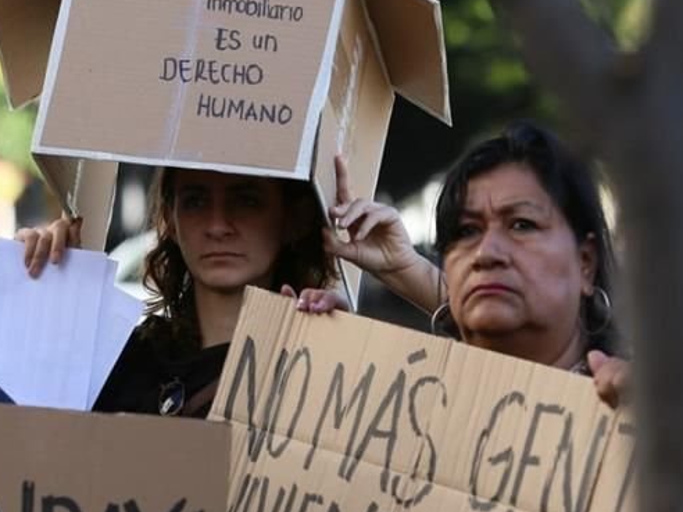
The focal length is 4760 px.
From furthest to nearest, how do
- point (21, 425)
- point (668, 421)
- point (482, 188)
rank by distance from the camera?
point (482, 188) → point (21, 425) → point (668, 421)

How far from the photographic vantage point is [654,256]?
341cm

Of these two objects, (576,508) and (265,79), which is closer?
(576,508)

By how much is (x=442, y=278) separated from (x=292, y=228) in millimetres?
340

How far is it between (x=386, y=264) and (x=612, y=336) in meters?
0.72

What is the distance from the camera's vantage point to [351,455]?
7146 mm

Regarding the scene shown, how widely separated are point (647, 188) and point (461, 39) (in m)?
40.6

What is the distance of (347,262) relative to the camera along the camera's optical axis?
842 centimetres

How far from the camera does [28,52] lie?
8656 mm

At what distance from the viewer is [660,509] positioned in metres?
3.43

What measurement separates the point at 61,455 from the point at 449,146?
4445 centimetres

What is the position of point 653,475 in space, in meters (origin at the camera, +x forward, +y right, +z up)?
(3.45, 0.23, -0.16)

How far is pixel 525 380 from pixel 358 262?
145cm

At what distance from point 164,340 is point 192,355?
0.72 feet

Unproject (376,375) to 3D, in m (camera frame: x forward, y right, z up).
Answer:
(7.19, 0.05, -0.18)

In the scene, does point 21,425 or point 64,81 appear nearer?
point 21,425

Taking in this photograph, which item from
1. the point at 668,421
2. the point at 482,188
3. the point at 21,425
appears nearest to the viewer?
the point at 668,421

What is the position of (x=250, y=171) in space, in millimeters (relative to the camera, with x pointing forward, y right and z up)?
(7819, -150, 139)

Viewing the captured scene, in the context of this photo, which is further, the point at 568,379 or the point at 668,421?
the point at 568,379

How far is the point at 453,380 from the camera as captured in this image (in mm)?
7023

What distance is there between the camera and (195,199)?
8.33 meters

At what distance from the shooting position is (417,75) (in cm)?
883

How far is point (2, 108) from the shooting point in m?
53.8
